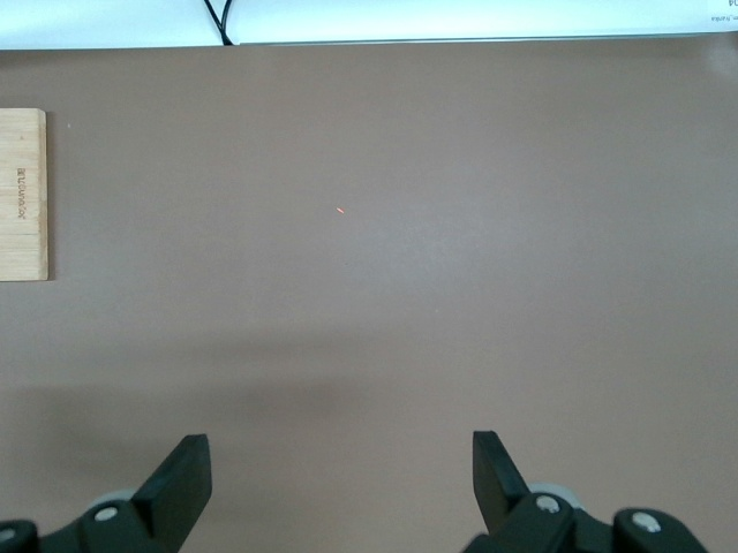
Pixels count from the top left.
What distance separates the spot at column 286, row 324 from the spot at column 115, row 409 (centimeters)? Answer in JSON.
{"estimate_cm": 26.9}
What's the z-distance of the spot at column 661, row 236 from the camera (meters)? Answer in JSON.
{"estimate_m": 0.631}
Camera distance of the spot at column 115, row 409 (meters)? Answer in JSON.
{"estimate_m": 0.623}
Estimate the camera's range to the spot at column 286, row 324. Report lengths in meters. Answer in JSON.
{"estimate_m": 0.626}
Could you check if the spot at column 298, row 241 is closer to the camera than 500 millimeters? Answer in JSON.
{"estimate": false}
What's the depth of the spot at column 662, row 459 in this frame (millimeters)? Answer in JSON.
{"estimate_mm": 630}
